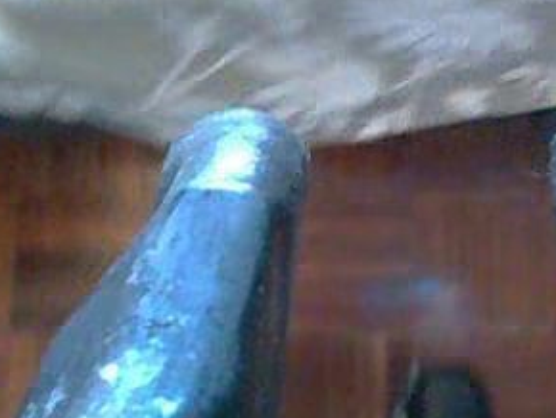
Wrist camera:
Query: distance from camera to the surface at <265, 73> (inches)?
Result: 16.4 inches
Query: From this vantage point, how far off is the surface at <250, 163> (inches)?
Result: 3.1 inches
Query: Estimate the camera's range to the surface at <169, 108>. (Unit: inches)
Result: 17.5 inches
